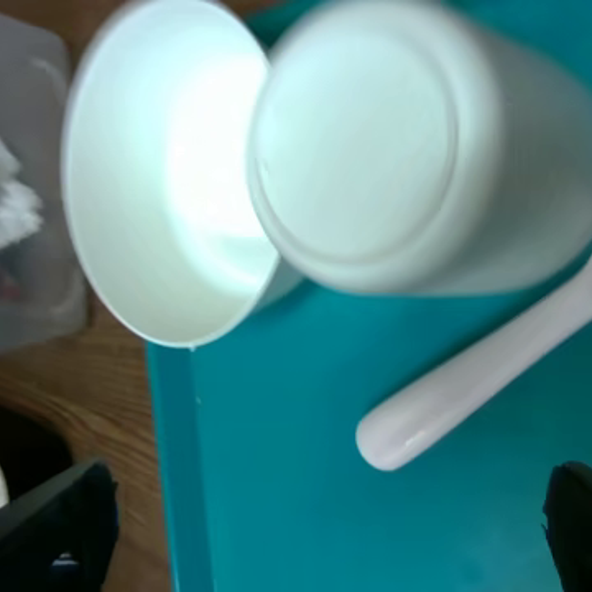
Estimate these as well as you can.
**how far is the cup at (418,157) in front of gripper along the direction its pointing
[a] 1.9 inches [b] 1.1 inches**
[b]

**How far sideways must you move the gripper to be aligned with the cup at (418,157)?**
0.6 inches right

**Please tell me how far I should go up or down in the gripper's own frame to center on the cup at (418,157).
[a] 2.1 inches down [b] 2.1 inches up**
[b]

